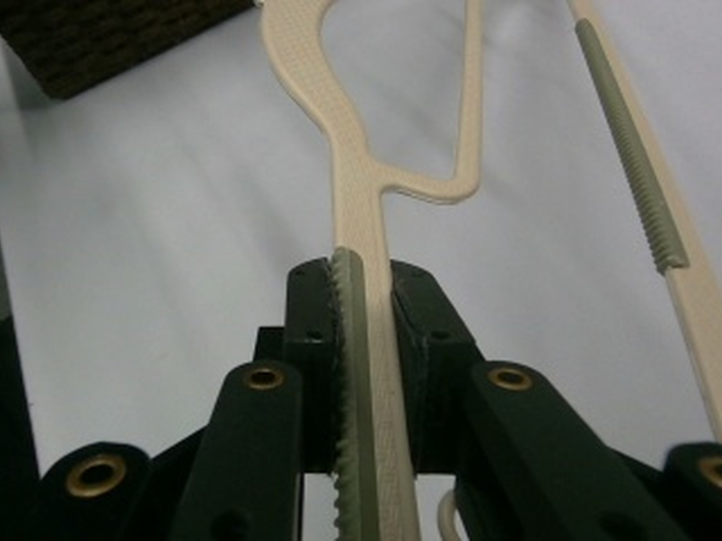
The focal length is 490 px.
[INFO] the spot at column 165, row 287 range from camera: 10 inches.
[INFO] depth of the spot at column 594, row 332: 8 inches.
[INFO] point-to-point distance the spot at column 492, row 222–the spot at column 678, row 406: 4 inches.
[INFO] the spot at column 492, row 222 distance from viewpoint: 10 inches.
